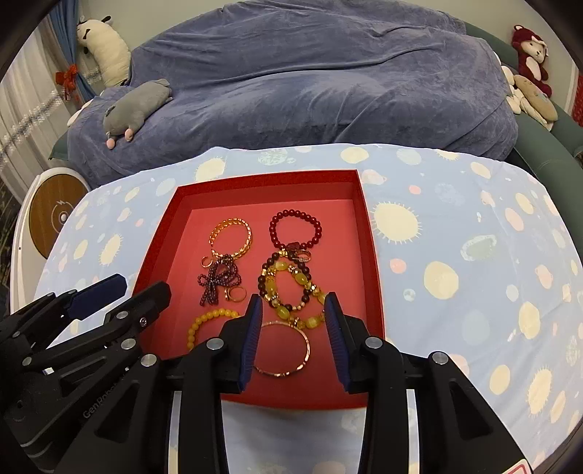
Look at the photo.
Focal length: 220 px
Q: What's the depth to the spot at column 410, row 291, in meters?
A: 0.210
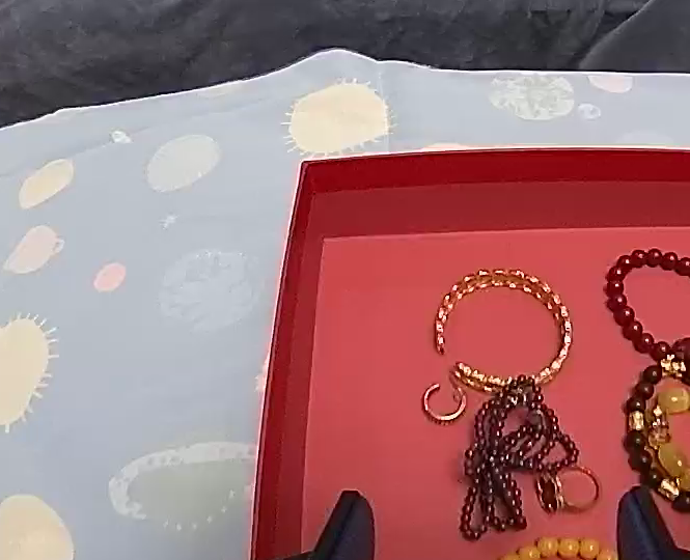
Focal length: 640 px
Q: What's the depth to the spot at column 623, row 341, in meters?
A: 0.249
